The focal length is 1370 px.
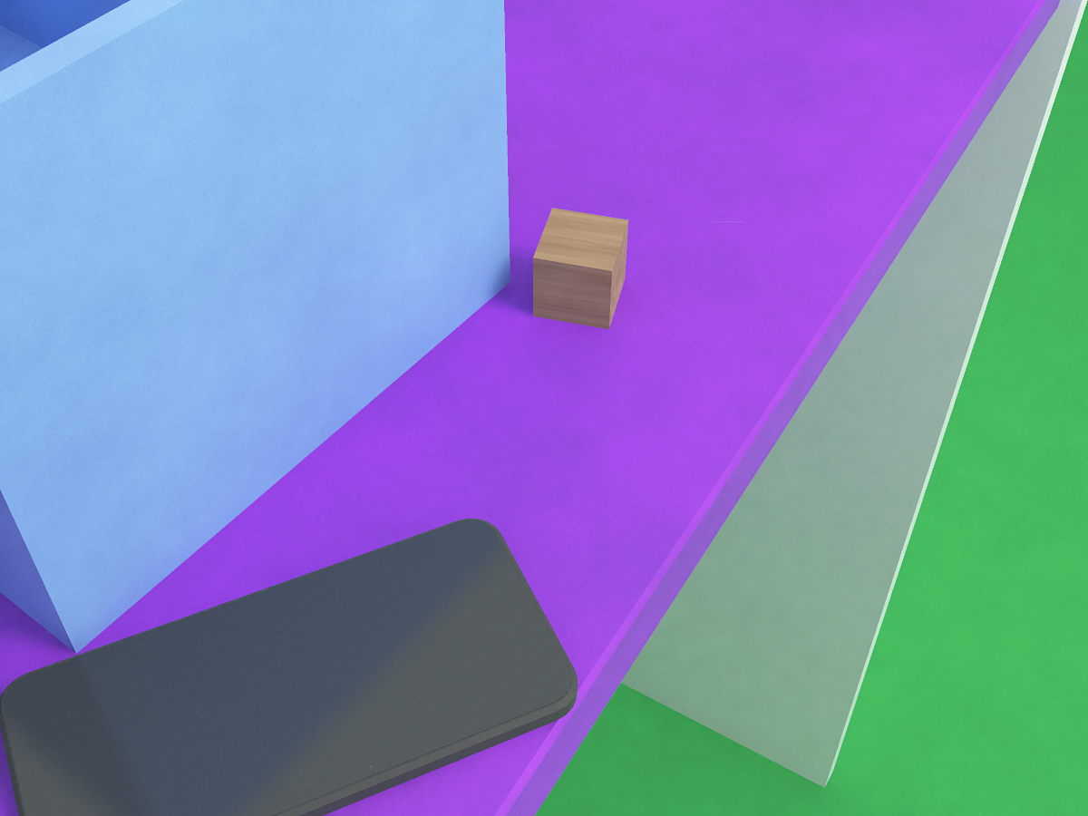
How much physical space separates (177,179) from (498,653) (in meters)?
0.15

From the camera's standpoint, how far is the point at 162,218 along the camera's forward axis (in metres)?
0.34

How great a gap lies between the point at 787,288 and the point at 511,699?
20.0 cm

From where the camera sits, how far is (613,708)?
4.376 ft

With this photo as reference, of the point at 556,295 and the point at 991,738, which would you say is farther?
the point at 991,738

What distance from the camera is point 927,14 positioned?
0.62 metres

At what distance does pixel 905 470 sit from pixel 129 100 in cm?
73.1

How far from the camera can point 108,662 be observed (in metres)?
0.38

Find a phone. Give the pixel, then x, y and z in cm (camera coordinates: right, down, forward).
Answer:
[296,690], at (-6.8, 7.8, 37.6)

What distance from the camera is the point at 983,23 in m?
0.62

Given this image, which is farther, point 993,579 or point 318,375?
point 993,579

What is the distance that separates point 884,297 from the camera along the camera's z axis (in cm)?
85.8

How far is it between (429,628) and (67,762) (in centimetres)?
10.2

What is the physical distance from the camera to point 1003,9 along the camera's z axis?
0.62m

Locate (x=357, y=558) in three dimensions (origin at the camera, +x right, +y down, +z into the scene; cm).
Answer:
(-5.5, 4.5, 40.6)

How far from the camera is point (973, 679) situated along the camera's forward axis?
53.40 inches

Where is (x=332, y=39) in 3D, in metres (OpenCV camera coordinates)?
(-0.056, -0.097, 0.360)

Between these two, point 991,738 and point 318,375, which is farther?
point 991,738
